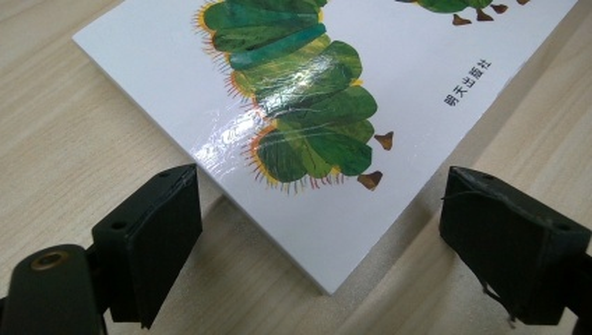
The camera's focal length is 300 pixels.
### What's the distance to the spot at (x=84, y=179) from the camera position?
0.11 m.

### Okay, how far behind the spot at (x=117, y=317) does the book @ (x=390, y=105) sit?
0.03 m.

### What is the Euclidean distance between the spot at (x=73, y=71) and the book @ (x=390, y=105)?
0.13 m.

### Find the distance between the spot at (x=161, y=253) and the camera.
0.07 m.

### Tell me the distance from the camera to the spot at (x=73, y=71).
0.13 m.

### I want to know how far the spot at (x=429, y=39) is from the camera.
0.10 m.

